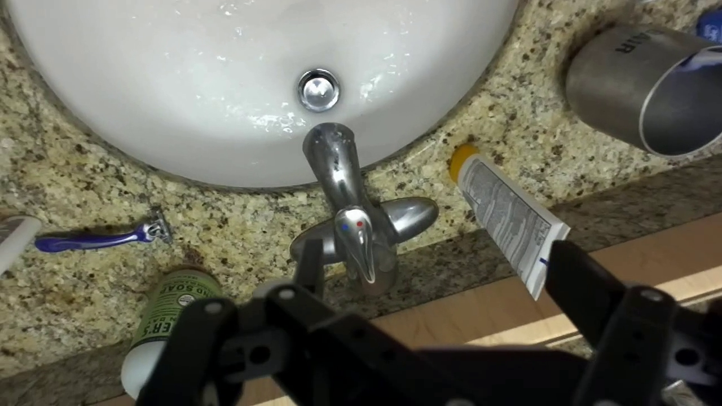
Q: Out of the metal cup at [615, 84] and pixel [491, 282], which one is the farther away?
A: Pixel [491, 282].
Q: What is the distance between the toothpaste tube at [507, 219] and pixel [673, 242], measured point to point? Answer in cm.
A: 19.5 centimetres.
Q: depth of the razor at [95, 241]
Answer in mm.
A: 379 millimetres.
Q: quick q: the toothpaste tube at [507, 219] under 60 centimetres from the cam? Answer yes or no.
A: Yes.
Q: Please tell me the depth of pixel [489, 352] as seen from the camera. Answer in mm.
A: 96 millimetres.
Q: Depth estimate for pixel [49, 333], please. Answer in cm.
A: 45.4 centimetres.
